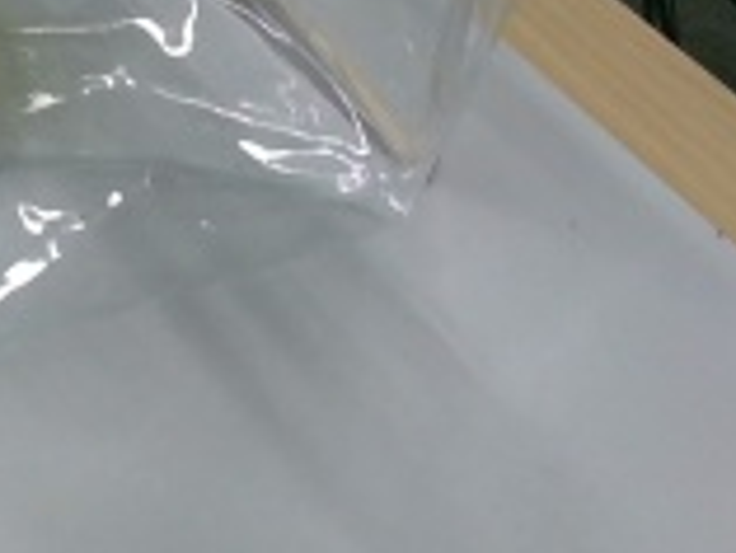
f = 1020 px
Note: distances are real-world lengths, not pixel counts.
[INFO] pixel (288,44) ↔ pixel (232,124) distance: 4.7 centimetres
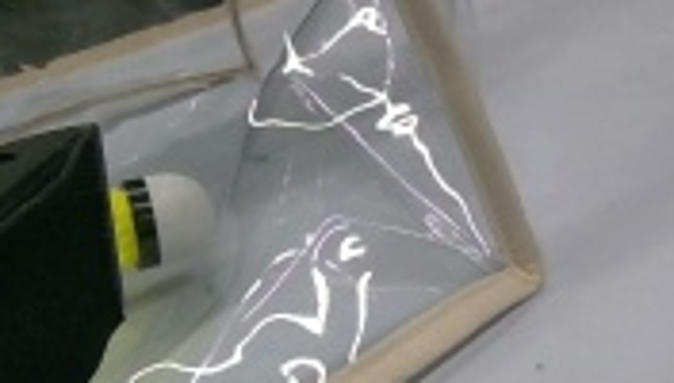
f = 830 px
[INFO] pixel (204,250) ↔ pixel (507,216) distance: 9.8 centimetres
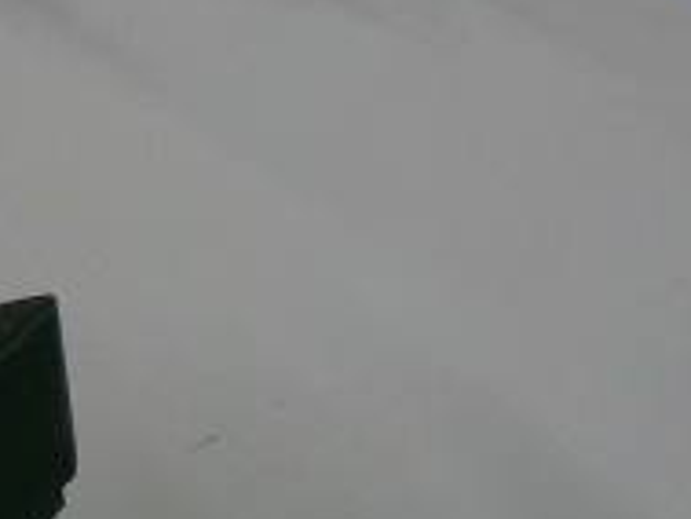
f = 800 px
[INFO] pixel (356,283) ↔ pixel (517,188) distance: 7.4 centimetres
